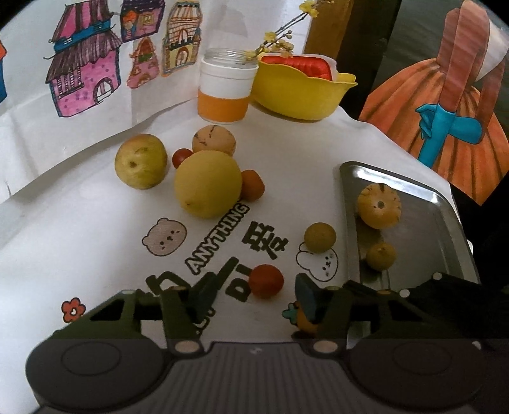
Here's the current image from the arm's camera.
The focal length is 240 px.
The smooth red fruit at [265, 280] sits 16.1 centimetres from the camera.
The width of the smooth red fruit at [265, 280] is 2.5 centimetres.
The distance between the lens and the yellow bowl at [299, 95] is 33.0 centimetres.
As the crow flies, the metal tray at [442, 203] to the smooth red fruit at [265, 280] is 32.2 centimetres.
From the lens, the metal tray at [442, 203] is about 28.7 centimetres away.
